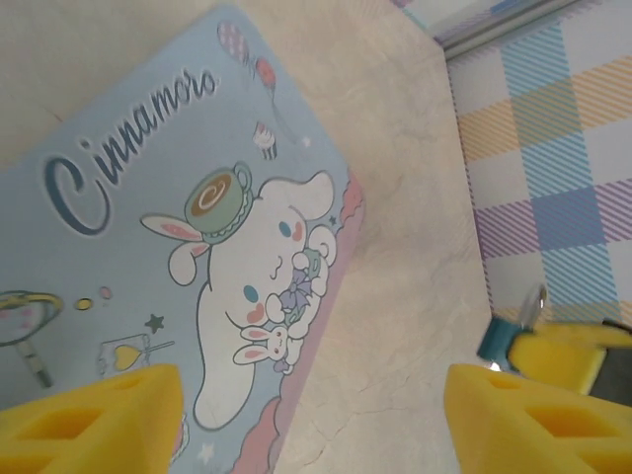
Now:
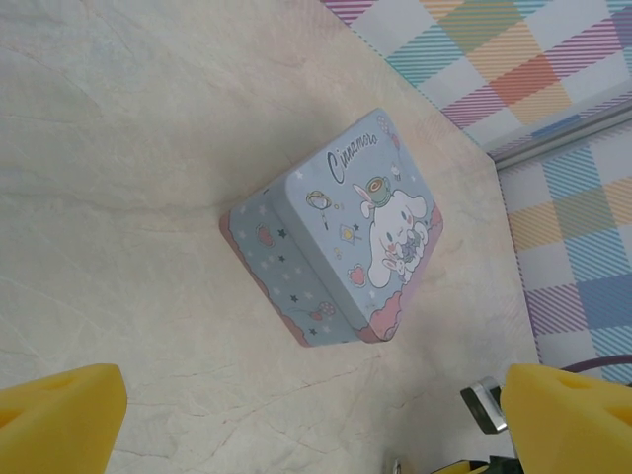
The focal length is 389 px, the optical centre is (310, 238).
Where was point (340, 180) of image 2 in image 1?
[95, 225]
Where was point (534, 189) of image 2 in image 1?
[490, 83]
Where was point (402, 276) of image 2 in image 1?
[282, 359]
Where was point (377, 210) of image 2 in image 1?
[218, 250]
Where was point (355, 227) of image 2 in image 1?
[154, 324]
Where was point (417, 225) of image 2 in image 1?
[314, 235]
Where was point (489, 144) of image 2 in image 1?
[437, 26]
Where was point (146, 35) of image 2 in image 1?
out of view
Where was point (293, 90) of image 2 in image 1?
out of view
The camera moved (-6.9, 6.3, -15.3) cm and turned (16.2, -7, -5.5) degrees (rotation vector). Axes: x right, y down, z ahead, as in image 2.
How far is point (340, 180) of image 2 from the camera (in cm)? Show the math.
Match in image 1: (95, 225)
Lens distortion: small
Without the rotation = (95, 225) rotated by (-16.2, 7, 5.5) degrees = (146, 317)
Disparity in x = 146 − 340 = -194 px
Pixels from centre = 146 − 310 = -164 px
Depth = (focal length × move right − pixels from centre × move ahead) / disparity = (389 × (-6.9) − (-164) × (-15.3)) / (-194) = (-2684.1 − 2509.2) / (-194) = -5193.3 / (-194) = 26.8 cm
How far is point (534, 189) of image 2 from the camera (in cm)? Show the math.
Match in image 1: (490, 83)
Lens distortion: small
Without the rotation = (490, 83) rotated by (-16.2, 7, 5.5) degrees = (547, 214)
Disparity in y = 214 − 189 = 25 px
Pixels from centre = 214 − 238 = -24 px
Depth = (focal length × move down − pixels from centre × move ahead) / disparity = (389 × 6.3 − (-24) × (-15.3)) / 25 = (2450.7 − 367.2) / 25 = 2083.5 / 25 = 83.3 cm
